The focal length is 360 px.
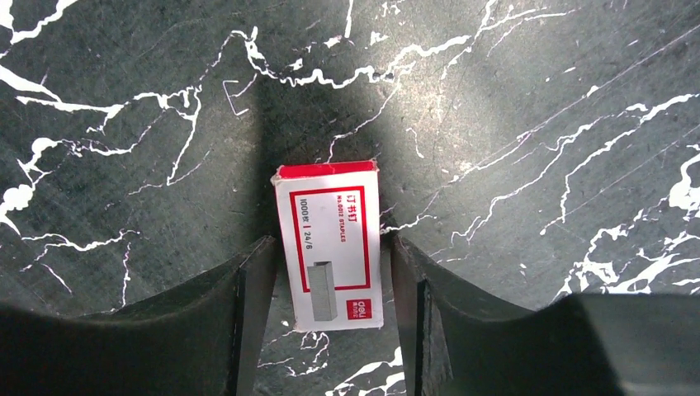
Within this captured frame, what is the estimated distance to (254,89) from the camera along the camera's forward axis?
0.130 meters

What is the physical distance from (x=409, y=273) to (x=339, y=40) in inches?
3.27

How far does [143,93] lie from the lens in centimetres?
12.9

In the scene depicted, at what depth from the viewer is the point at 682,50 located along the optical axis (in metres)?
0.129

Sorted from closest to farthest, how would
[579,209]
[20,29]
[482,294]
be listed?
[482,294], [20,29], [579,209]

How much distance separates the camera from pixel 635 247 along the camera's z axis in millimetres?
158

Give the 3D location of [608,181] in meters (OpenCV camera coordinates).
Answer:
(0.107, -0.008, 0.146)

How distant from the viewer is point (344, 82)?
13.0 centimetres

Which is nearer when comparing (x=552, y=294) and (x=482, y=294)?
(x=482, y=294)

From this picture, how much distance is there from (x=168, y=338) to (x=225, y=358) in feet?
0.103

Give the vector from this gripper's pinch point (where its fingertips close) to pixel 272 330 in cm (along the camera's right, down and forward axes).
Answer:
(-2.9, 4.3, 1.9)

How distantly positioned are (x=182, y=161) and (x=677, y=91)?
191 mm

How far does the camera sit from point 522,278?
16.2 cm

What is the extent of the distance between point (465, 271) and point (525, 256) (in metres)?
0.027

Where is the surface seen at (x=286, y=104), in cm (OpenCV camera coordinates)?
(-2.4, -3.6, 13.2)

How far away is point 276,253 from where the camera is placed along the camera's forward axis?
5.88 inches

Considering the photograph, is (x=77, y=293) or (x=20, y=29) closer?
(x=20, y=29)

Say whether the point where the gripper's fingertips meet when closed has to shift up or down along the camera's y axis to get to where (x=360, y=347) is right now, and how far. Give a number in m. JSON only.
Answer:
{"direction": "down", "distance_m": 0.053}

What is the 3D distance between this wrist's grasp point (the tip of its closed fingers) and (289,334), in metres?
0.054

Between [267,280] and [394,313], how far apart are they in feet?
0.221

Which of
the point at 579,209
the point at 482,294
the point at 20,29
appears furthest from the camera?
the point at 579,209

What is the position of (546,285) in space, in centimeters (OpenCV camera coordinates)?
(9.0, 3.9, 16.4)

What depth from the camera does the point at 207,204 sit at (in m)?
0.145

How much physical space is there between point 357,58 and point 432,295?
8.7 centimetres

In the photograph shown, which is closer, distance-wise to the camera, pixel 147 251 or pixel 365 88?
pixel 365 88

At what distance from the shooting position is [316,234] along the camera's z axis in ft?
0.438

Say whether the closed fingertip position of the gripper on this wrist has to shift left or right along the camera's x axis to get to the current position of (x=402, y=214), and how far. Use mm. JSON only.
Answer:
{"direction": "right", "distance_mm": 29}
